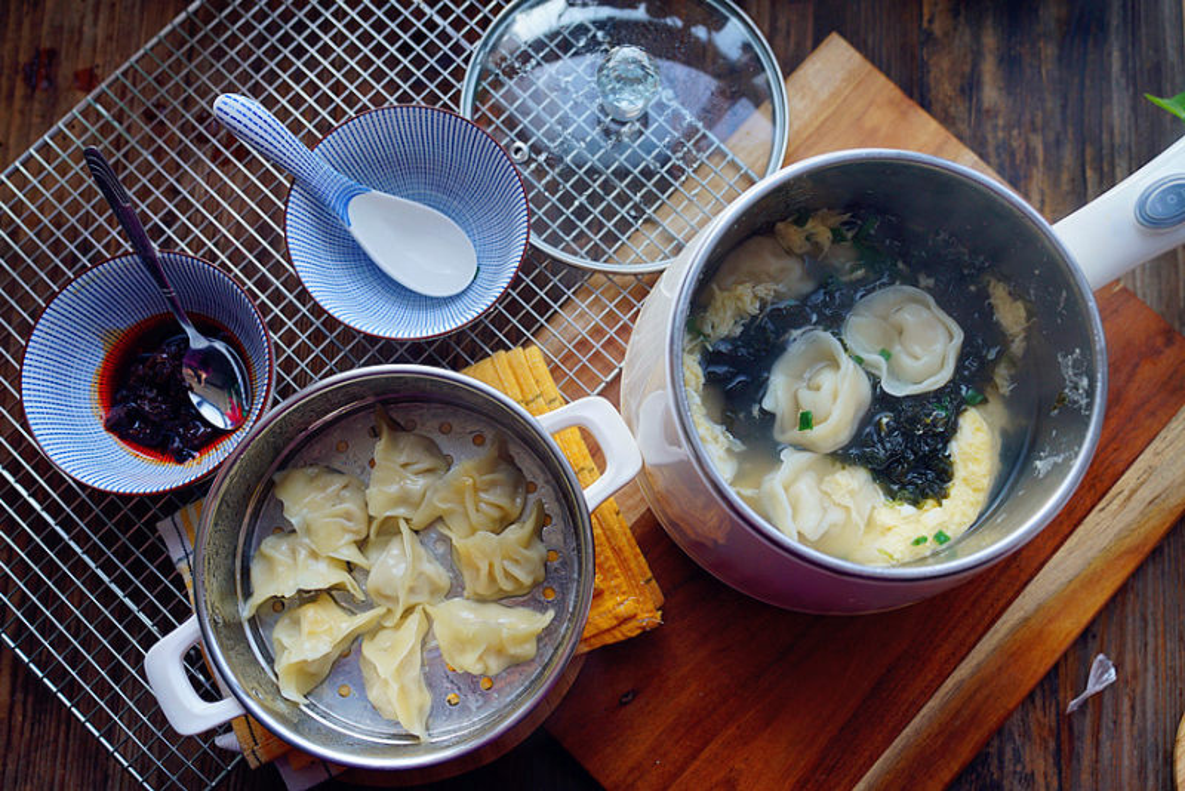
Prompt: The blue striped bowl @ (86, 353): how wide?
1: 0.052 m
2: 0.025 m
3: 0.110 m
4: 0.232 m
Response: 3

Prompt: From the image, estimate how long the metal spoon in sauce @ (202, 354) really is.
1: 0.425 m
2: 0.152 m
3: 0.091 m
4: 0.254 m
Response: 2

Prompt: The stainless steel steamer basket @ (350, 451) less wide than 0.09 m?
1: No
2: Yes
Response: 1

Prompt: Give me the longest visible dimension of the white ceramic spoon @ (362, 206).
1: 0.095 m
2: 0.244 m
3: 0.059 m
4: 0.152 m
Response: 4

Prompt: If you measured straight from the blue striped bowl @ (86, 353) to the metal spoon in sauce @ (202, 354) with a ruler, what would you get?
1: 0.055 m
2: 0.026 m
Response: 1

